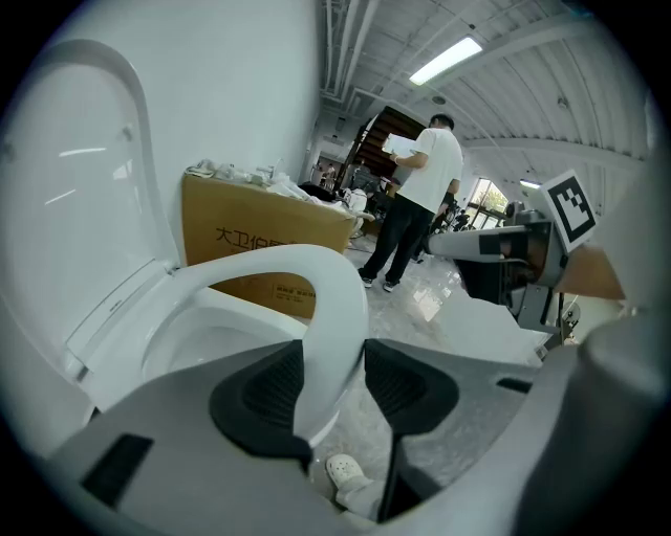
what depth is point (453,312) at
It's about 130.7cm away.

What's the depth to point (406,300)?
Maybe 149.0cm.

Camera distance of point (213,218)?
Around 58.2cm.

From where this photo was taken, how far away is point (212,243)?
Its depth is about 63.5cm.

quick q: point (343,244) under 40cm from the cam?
No.

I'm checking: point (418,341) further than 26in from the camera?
Yes.

